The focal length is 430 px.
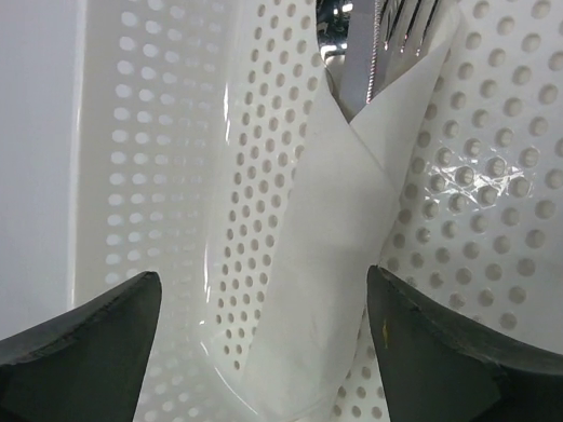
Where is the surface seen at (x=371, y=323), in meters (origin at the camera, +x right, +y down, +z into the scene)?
(0.030, 0.038, 0.143)

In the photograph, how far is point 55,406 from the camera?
78mm

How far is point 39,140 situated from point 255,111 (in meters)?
0.305

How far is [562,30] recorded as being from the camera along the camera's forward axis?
0.156 m

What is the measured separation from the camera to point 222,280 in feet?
0.910

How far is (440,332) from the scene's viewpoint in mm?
87

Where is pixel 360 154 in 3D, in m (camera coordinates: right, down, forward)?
(0.034, -0.024, 0.185)

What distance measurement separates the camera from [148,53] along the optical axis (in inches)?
8.85

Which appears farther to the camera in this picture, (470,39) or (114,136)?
(114,136)

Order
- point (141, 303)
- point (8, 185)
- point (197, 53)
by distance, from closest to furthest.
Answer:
point (141, 303) < point (197, 53) < point (8, 185)

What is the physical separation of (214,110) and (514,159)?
0.162 metres

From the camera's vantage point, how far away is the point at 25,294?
19.66 inches

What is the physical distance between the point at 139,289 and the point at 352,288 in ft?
0.346

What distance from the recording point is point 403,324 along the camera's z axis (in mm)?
105

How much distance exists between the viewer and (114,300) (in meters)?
0.109

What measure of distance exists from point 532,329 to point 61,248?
41.8 centimetres

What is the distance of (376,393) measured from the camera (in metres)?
0.215

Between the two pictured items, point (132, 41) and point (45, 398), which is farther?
point (132, 41)

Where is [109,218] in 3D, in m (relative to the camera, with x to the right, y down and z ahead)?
(-0.096, 0.004, 0.236)

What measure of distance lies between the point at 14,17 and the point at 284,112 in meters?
0.388

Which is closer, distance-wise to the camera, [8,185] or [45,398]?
[45,398]

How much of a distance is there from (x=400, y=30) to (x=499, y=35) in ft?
0.126

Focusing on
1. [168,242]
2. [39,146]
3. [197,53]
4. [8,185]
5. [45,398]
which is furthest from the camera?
[8,185]
